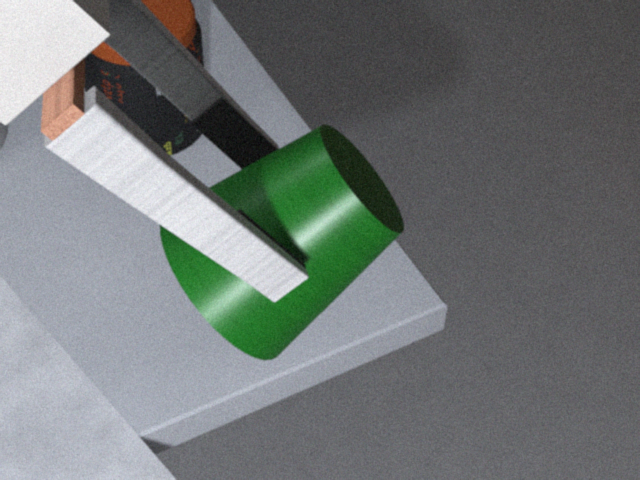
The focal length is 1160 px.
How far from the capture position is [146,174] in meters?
0.400

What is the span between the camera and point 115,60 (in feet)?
2.586

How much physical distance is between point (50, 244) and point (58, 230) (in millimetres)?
14

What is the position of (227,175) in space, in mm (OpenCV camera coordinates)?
(-68, -47, 851)

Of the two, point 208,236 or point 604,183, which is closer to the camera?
point 208,236

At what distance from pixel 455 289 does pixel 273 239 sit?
1549 millimetres

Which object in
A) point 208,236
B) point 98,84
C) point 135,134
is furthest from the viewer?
point 98,84

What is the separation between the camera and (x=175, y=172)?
1.323ft

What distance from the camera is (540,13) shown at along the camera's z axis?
8.155ft

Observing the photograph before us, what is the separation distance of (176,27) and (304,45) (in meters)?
1.622

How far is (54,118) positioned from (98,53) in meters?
0.428

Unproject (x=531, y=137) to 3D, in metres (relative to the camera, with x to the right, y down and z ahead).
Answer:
(0.407, -0.197, 2.228)

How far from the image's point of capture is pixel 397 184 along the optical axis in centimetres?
213.6

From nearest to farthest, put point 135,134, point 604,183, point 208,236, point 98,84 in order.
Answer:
point 135,134 → point 208,236 → point 98,84 → point 604,183

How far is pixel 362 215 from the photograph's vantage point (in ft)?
1.523

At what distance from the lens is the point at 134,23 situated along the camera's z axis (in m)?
0.481

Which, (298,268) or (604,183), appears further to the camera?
(604,183)

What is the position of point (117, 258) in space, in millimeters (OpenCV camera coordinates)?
(-139, 13, 796)

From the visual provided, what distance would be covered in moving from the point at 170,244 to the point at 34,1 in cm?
13.5

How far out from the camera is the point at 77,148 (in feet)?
1.269

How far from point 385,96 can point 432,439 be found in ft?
2.589

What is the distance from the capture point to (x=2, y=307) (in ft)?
2.511

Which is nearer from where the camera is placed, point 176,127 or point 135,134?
point 135,134
